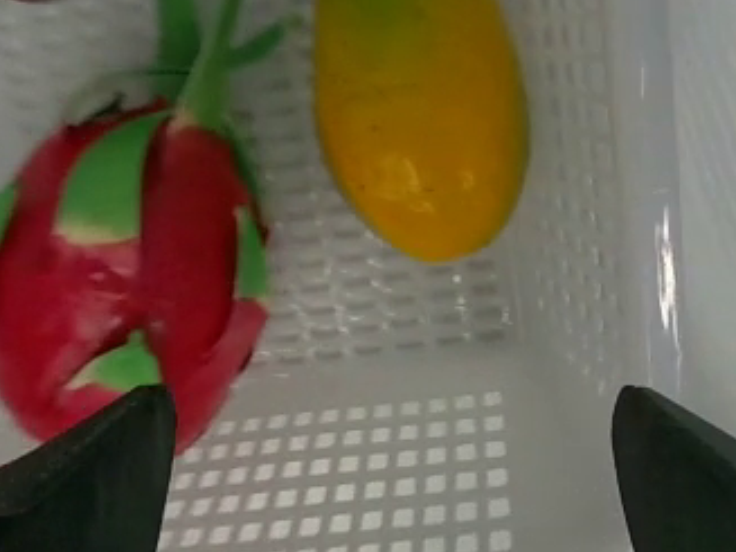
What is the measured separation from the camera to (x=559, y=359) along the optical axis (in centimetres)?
29.8

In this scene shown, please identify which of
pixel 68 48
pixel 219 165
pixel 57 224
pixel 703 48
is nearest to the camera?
pixel 57 224

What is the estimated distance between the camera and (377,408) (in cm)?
32.5

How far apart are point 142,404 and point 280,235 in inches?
7.78

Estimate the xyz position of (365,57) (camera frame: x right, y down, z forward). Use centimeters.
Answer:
(-0.1, -6.0, 24.5)

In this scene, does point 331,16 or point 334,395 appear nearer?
point 331,16

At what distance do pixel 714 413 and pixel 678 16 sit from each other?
0.489 feet

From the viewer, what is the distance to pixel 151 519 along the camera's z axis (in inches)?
5.44

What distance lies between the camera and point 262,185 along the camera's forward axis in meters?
0.33

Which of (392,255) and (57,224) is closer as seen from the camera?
(57,224)

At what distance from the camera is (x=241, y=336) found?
0.27 meters

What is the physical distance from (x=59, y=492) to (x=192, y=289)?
15.4cm

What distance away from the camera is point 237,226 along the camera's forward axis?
0.27 metres

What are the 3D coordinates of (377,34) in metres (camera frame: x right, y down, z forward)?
(0.003, -0.066, 0.244)

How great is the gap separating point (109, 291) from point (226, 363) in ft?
0.14

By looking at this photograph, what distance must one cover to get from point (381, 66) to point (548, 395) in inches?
5.06

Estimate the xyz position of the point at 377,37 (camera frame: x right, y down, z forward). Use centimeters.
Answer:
(0.3, -6.5, 24.4)

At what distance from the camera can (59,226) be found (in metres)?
0.24

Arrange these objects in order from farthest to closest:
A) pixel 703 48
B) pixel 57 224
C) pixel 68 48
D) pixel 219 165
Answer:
pixel 68 48, pixel 703 48, pixel 219 165, pixel 57 224

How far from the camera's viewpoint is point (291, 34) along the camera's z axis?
1.007ft

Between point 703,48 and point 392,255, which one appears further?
point 392,255

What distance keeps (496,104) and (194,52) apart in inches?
4.30

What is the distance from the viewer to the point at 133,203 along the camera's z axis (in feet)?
0.80
